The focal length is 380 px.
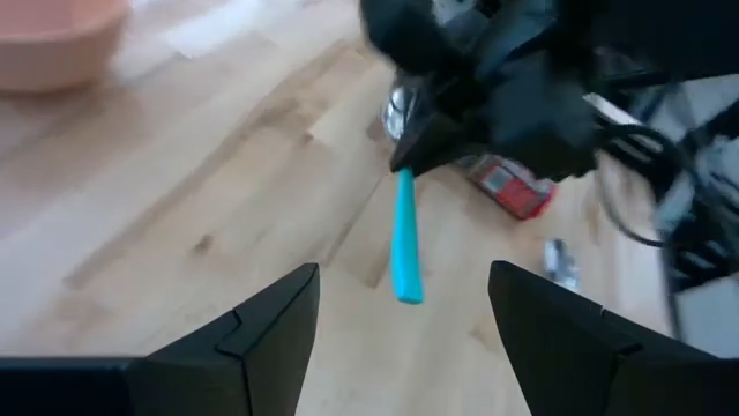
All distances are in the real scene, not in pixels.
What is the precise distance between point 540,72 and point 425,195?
0.199 m

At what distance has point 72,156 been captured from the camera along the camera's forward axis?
270 mm

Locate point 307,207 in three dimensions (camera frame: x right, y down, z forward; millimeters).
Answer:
(-56, -3, 322)

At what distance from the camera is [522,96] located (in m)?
0.197

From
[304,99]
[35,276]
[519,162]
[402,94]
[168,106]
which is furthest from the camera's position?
[304,99]

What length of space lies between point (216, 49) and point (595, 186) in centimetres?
51.2

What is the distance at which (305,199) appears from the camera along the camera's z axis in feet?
1.068

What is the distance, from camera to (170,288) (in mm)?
246

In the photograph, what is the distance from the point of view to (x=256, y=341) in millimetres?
63

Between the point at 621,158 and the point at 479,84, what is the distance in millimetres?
498

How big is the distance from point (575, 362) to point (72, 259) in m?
0.281

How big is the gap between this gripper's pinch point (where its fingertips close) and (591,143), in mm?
139

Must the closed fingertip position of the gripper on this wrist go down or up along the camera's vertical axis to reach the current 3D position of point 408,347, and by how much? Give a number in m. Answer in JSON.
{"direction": "down", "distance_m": 0.085}

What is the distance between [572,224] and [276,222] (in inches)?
13.93

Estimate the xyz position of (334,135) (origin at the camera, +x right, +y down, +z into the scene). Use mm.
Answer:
(-39, -77, 383)

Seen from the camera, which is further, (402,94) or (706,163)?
(706,163)

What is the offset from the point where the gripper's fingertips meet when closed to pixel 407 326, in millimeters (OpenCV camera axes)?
(17, 72, 186)

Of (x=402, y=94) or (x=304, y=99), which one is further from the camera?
(x=304, y=99)

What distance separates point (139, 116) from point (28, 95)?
0.242 ft

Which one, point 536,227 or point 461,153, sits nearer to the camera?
point 461,153

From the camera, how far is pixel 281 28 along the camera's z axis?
450 mm

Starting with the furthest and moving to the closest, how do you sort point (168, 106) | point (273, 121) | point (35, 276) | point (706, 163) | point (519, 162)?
point (706, 163), point (273, 121), point (168, 106), point (35, 276), point (519, 162)

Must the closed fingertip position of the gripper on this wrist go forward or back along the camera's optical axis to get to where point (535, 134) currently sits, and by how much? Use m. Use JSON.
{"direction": "forward", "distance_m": 0.074}

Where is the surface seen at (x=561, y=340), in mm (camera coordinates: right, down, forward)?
(37, 25, 73)

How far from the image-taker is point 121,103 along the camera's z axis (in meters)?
0.310

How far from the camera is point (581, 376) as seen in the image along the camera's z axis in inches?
2.65

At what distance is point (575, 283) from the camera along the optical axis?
0.381 meters
